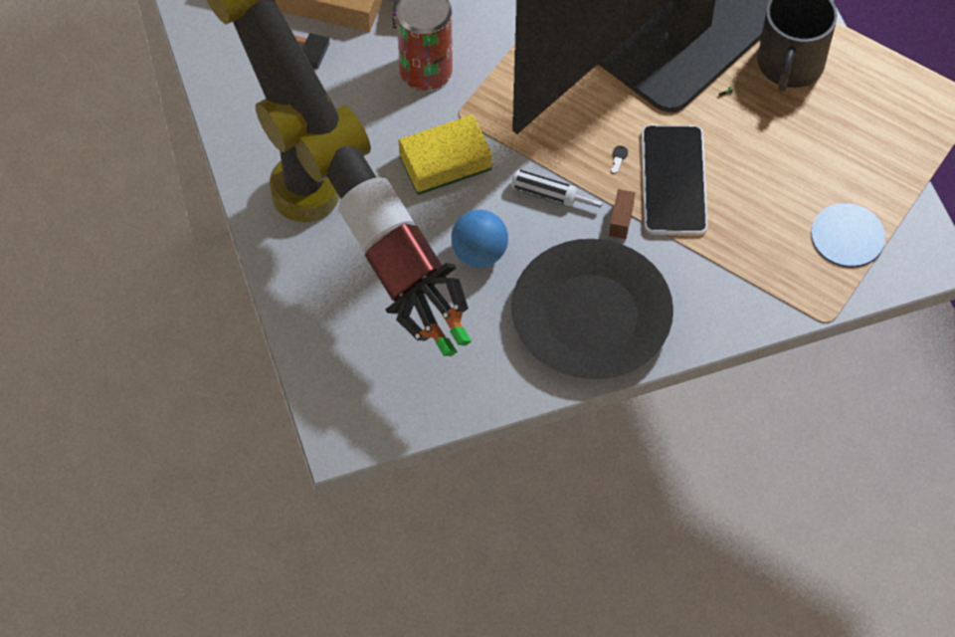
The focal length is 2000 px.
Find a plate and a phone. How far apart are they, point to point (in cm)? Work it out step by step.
Plate: at (592, 309), depth: about 230.1 cm
Phone: at (673, 180), depth: about 238.1 cm
Offset in the image plane: about 18.4 cm
Depth offset = 238.1 - 230.1 = 8.0 cm
Distance = sqrt(offset in the image plane^2 + depth offset^2) = sqrt(18.4^2 + 8.0^2) = 20.1 cm
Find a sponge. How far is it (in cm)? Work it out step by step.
Pixel: (445, 154)
Edges: (405, 168), (486, 140)
Apparent size = sqrt((486 - 405)^2 + (168 - 140)^2) = 86 px
Actual size: about 10.3 cm
Distance from the camera = focal length * actual size / apparent size = 2000 * 10.3 / 86 = 239.5 cm
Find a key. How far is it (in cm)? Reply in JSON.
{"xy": [619, 156], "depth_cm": 240.4}
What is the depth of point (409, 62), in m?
2.411
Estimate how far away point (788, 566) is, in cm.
299.6
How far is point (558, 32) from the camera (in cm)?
222.4
